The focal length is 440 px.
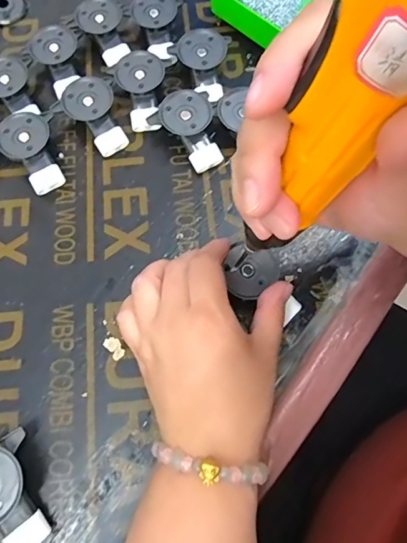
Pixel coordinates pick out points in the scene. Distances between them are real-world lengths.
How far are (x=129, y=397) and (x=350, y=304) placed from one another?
17.1 cm

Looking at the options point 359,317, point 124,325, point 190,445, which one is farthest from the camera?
point 359,317

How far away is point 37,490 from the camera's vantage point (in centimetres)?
30.2

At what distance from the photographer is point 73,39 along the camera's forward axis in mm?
373

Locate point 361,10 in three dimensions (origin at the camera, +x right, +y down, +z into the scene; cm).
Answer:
(4.3, -7.2, 11.6)

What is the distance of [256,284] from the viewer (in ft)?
1.035

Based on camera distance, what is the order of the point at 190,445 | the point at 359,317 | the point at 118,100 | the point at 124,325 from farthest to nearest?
the point at 118,100 > the point at 359,317 > the point at 124,325 > the point at 190,445

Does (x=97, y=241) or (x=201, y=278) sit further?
(x=97, y=241)

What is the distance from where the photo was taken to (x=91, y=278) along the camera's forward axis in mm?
341

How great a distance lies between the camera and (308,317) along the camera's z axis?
0.335 meters

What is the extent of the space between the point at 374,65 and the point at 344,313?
0.750ft

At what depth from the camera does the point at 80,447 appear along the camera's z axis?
312mm

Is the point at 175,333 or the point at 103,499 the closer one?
the point at 175,333

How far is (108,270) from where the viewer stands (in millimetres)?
344

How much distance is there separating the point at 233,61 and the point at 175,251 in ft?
0.642

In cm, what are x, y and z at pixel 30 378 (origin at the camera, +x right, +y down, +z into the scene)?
(-12.5, 7.6, 32.2)

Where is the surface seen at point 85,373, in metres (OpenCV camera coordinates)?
(-0.085, 0.072, 0.322)

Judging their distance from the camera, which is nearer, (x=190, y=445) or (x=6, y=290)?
(x=190, y=445)

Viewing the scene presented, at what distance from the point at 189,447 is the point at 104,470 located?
0.265ft

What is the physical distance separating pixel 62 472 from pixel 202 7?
1.383ft

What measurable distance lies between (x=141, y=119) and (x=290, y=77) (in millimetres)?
243

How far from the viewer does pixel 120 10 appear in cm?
38.7

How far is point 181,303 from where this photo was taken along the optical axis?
26.9 centimetres
